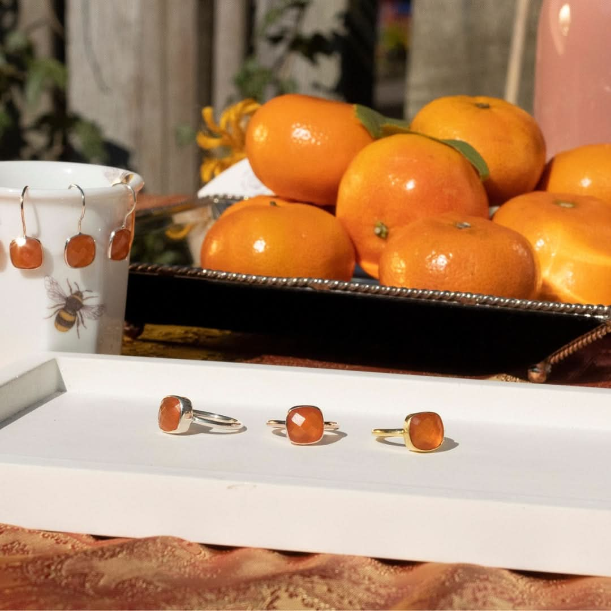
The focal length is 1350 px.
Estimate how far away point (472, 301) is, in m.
0.46
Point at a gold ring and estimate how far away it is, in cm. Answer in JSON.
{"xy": [418, 431], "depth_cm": 38.9}
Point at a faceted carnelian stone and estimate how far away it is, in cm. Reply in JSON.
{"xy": [305, 425], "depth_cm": 39.2}
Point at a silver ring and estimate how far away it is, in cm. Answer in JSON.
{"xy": [188, 416], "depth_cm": 39.6}
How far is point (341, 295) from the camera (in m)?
0.48
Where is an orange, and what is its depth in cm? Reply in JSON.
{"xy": [460, 257], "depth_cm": 48.3}
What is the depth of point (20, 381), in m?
0.42
